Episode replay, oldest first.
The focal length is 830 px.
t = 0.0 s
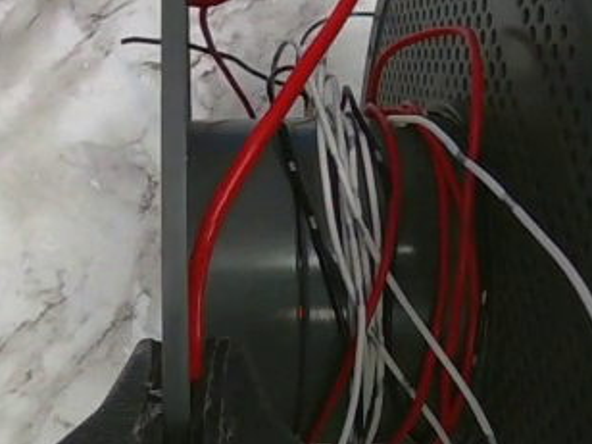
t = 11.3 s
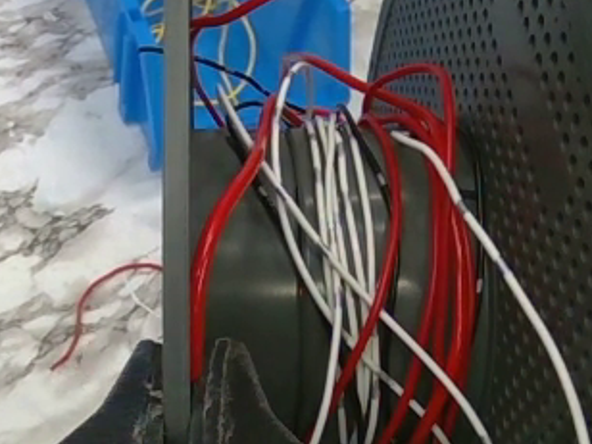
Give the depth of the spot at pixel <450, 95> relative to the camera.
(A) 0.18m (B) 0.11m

A

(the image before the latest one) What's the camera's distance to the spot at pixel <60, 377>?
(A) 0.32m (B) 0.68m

A

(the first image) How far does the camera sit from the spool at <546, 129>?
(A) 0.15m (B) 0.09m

A

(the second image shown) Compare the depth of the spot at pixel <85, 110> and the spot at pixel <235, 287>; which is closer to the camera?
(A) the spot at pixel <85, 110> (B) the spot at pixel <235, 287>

B

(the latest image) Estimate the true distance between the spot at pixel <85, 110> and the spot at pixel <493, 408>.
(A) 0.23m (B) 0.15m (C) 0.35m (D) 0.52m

D

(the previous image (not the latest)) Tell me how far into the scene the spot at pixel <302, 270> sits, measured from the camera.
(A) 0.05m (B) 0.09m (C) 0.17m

C

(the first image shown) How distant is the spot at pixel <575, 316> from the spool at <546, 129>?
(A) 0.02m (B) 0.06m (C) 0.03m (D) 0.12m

C

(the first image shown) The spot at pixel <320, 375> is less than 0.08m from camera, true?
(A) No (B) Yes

A

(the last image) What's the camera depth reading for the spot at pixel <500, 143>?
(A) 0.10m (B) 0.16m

B

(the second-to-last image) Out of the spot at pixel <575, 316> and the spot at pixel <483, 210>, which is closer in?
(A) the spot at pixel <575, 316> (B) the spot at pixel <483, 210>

A

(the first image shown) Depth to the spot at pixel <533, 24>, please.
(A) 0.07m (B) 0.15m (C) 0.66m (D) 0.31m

B

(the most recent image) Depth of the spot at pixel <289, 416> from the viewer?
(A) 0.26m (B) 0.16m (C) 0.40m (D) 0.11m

B

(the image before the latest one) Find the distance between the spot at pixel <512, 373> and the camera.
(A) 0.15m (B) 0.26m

A

